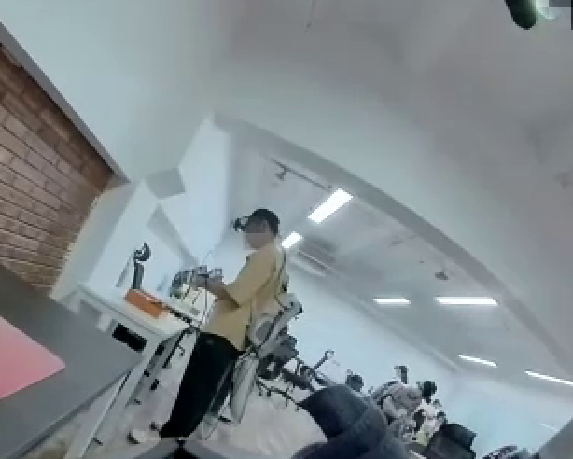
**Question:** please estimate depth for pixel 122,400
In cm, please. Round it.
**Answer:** 106 cm

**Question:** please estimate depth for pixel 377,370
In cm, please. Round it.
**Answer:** 445 cm

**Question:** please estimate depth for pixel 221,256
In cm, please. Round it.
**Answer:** 486 cm

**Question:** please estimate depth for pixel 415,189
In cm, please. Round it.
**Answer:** 197 cm

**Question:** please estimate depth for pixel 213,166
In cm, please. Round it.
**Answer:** 317 cm

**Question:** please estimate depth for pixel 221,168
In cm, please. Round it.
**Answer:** 356 cm

